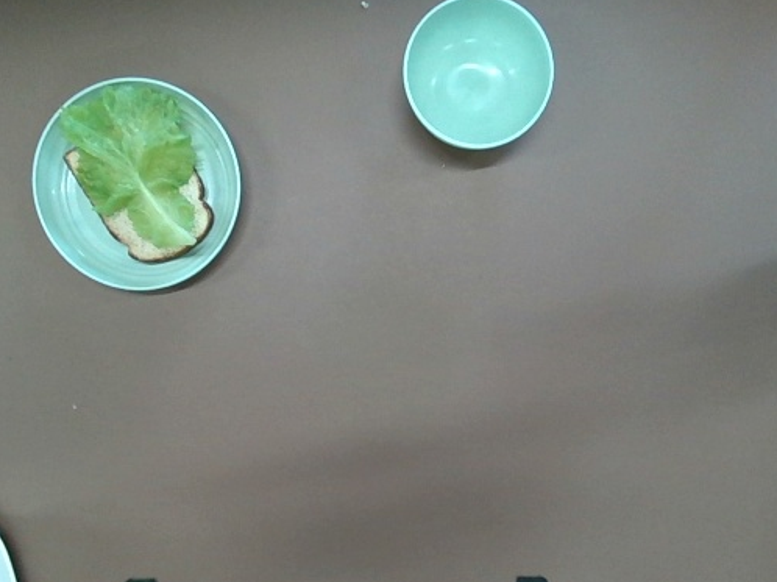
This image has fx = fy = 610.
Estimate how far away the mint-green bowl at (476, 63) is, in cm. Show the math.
Physical size ≈ 13.5 cm
Opposite edges: (403, 70), (553, 70)
Size in pixels = 553 - 403 = 150 px
Distance = focal length × physical size / size in pixels = 610 × 13.5 / 150 = 54.9 cm
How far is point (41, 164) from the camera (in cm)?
57.6
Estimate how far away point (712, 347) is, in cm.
61.3
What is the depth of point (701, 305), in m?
0.609
